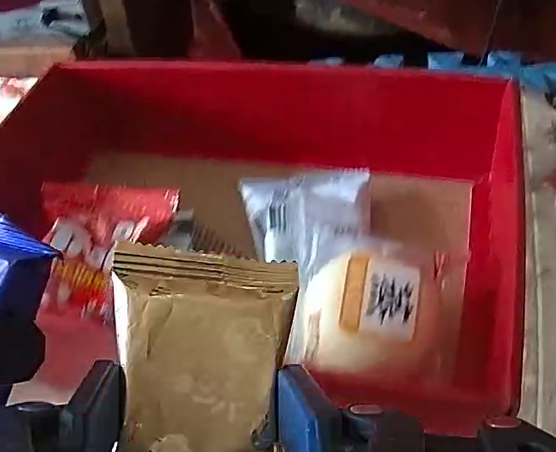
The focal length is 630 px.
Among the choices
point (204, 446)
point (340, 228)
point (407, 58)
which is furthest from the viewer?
point (407, 58)

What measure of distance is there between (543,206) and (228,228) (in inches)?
7.09

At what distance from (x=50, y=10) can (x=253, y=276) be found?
1.317 feet

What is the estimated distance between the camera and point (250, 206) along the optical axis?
33.8 cm

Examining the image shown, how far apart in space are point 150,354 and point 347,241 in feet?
0.58

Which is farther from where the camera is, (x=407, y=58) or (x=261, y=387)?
(x=407, y=58)

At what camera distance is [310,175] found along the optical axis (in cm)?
34.9

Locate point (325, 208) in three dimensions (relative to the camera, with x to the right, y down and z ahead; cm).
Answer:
(2.4, -0.9, 32.5)

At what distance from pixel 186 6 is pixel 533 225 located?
1.100 ft

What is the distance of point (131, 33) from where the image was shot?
475 mm

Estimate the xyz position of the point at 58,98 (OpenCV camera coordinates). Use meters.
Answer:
(-0.140, -0.083, 0.385)

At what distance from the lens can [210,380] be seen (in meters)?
0.14

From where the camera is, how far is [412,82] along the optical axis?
330 millimetres

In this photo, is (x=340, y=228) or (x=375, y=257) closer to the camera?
(x=375, y=257)

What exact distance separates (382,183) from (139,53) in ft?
0.78

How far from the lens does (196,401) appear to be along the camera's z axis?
0.458 feet

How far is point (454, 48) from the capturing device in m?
0.46

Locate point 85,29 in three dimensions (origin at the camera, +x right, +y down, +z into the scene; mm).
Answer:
(-153, -160, 480)

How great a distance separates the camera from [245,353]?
0.15 m

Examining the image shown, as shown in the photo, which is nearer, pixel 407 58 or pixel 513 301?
pixel 513 301

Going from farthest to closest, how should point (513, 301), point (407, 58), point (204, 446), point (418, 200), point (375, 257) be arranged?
point (407, 58), point (418, 200), point (375, 257), point (513, 301), point (204, 446)

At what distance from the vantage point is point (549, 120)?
0.38 metres

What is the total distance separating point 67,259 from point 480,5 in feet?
1.21
